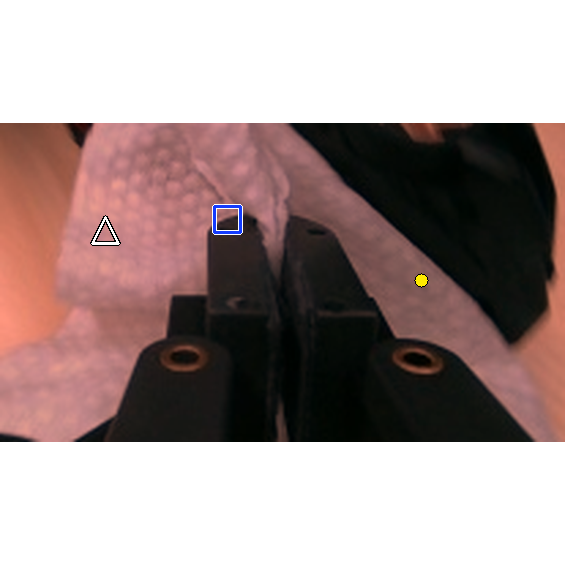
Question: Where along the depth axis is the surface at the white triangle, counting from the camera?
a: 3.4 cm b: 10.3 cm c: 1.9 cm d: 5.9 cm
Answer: b

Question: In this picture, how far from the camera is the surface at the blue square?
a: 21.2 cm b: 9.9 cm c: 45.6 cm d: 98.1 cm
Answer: b

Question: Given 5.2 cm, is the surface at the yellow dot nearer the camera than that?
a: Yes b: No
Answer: b

